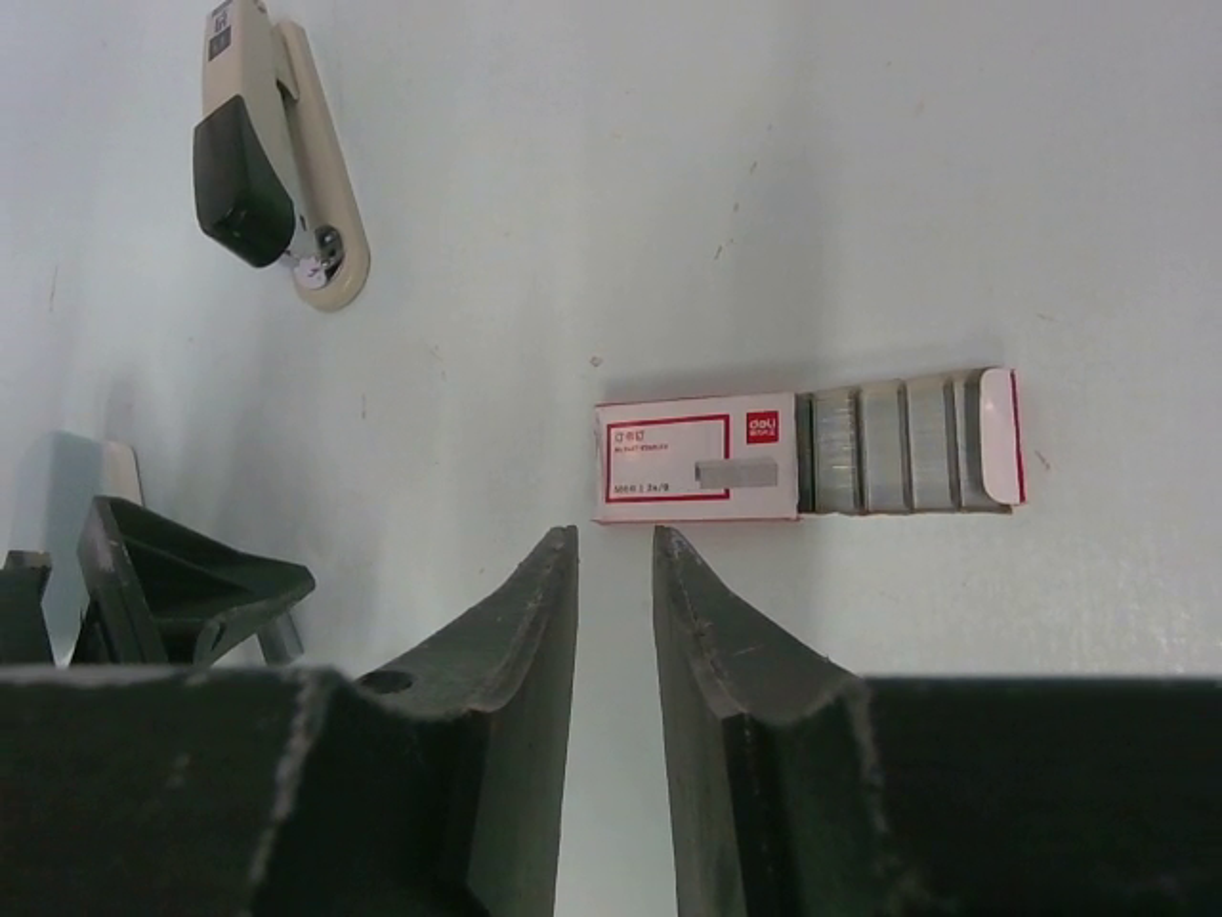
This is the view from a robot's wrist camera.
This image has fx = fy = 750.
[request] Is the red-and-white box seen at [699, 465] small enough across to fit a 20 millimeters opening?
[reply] no
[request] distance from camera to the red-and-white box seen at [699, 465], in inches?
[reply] 9.2 inches
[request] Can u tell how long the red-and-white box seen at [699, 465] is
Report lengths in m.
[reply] 0.125 meters
